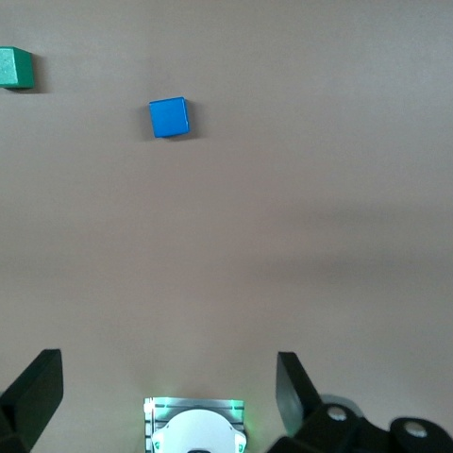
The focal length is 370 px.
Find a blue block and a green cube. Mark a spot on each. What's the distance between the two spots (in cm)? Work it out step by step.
Blue block: at (169, 112), depth ≈ 50.0 cm
Green cube: at (5, 65), depth ≈ 49.2 cm
Offset across the image ≈ 23.2 cm
Depth offset = 50.0 - 49.2 = 0.8 cm
Straight-line distance = √(offset across the image² + depth offset²) = √(23.2² + 0.8²) = 23.2 cm
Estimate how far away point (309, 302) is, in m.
0.645
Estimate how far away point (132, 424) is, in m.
0.732
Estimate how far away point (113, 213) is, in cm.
60.2
